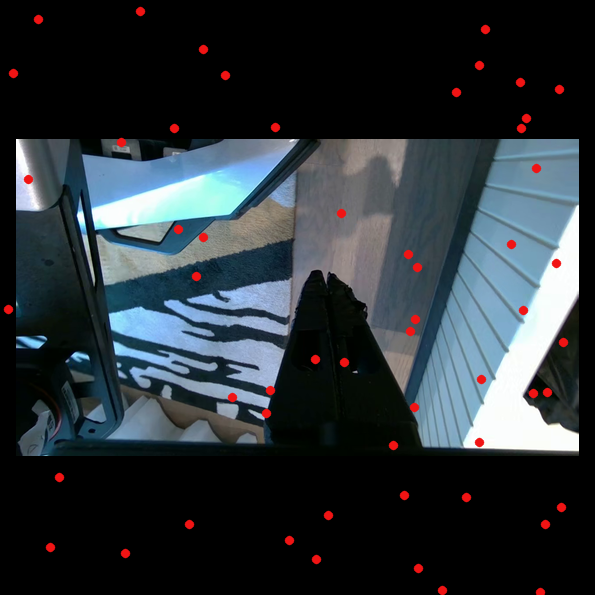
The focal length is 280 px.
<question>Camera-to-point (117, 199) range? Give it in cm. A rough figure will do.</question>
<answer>Around 39 centimeters.</answer>
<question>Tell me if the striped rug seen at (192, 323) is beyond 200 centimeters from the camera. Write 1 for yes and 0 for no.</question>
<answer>0</answer>
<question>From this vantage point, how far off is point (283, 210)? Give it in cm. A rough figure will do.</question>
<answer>Around 58 centimeters.</answer>
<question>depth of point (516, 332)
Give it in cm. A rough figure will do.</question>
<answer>Around 16 centimeters.</answer>
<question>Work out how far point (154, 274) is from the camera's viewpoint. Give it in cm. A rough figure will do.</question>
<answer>Around 73 centimeters.</answer>
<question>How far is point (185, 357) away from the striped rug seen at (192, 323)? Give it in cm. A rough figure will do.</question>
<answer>Around 13 centimeters.</answer>
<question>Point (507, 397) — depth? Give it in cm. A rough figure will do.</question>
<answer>Around 18 centimeters.</answer>
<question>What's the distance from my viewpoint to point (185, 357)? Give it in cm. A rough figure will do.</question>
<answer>Around 83 centimeters.</answer>
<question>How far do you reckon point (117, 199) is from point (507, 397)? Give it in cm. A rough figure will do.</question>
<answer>Around 48 centimeters.</answer>
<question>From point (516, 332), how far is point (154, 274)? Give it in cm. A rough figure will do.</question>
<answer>Around 77 centimeters.</answer>
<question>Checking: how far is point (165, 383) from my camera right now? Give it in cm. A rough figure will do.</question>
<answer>Around 90 centimeters.</answer>
